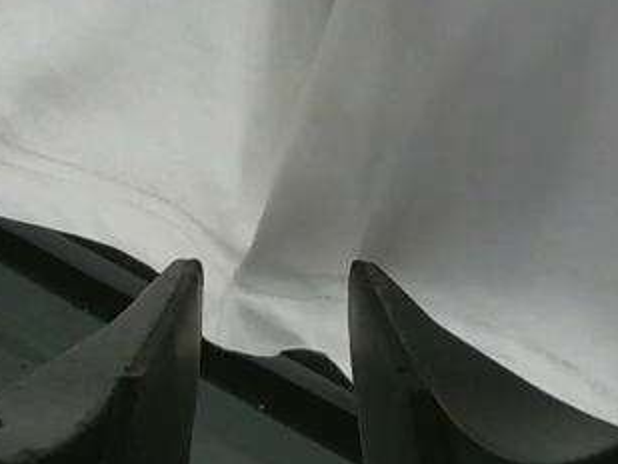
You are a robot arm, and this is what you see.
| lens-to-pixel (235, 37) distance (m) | 0.143 |
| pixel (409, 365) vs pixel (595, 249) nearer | pixel (409, 365) |
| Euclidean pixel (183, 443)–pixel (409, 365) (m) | 0.045 |
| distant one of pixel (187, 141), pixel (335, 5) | pixel (187, 141) |
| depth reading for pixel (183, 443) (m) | 0.123 |
